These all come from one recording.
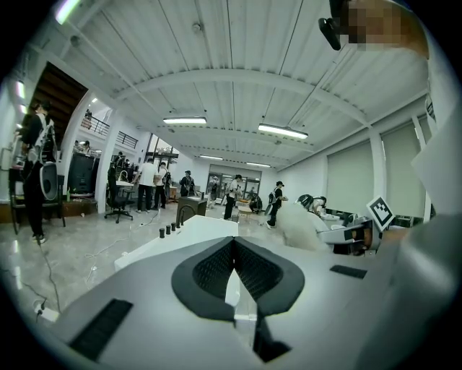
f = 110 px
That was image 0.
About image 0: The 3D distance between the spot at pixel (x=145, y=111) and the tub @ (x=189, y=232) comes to 11.2 feet.
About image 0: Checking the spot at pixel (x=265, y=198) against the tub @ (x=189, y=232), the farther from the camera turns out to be the spot at pixel (x=265, y=198).
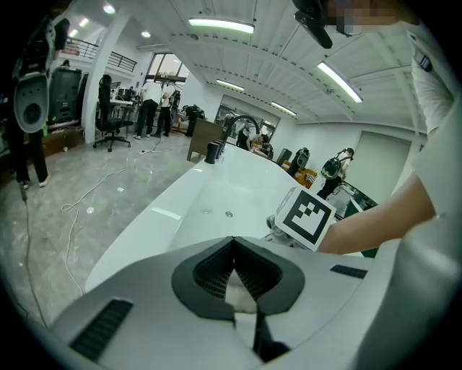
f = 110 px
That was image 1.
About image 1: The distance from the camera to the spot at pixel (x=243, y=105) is 13.5 feet.
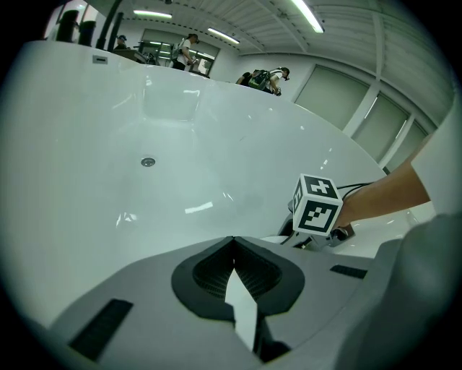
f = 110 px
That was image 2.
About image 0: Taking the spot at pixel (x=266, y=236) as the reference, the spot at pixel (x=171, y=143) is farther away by 4.6 feet.
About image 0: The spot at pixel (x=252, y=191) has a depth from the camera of 17.9 feet.
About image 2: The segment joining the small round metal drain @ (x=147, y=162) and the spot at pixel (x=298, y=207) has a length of 1.9 feet.
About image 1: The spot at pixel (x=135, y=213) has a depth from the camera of 2.3 feet.
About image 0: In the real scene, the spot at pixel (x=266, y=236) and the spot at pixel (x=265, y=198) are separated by 9.4 feet, point to point.
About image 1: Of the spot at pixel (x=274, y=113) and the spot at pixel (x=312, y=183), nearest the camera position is the spot at pixel (x=312, y=183).
